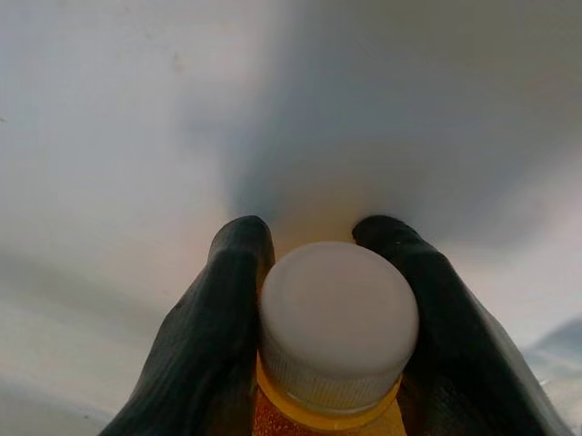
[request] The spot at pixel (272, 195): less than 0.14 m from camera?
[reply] Yes.
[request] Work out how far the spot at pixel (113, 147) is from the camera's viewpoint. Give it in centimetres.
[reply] 9.3 cm.
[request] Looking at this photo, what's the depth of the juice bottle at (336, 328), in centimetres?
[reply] 6.1 cm.
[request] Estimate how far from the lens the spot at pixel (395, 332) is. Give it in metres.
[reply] 0.061 m.
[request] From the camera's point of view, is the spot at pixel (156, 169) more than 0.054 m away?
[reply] Yes.
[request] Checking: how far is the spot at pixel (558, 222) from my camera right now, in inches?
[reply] 3.8 in.
